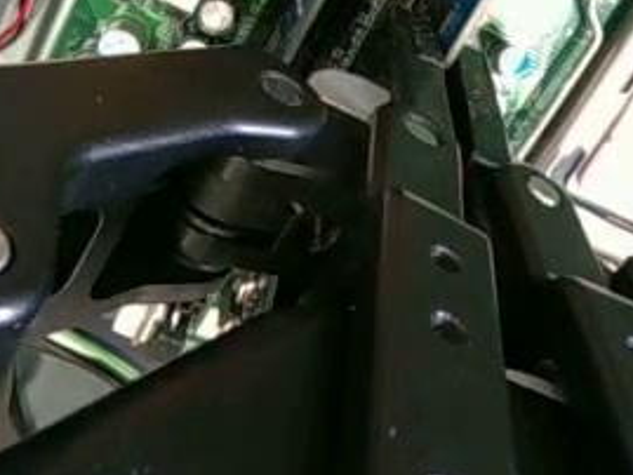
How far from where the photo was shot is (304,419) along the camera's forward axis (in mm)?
81

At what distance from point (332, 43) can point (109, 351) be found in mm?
85

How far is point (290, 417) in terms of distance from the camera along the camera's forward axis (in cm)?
8.0

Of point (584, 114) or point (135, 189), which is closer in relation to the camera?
point (135, 189)

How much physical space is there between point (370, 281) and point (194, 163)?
1.13 inches

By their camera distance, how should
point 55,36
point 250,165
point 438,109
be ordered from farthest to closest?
1. point 55,36
2. point 438,109
3. point 250,165

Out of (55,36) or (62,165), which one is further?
(55,36)

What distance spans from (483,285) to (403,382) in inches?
0.86

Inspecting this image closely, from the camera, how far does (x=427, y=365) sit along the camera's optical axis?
0.269 ft

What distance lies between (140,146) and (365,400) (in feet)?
0.123

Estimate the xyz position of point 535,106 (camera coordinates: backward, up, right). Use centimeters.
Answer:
(-18.7, 2.7, 4.4)

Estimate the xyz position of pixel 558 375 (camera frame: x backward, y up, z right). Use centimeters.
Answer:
(-9.9, -1.4, 2.6)

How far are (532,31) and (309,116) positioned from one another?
81mm

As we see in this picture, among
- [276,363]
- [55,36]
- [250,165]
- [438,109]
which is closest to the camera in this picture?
[276,363]

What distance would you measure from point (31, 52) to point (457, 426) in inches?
5.37

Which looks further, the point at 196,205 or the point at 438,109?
the point at 438,109

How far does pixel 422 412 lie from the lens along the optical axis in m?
0.077

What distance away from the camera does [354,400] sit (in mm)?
80

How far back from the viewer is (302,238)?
118 mm

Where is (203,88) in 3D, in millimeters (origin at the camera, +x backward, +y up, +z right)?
(-110, 18, -13)

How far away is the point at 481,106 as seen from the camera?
14.6cm

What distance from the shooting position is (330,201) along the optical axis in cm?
11.6

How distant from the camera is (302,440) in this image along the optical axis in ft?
0.258
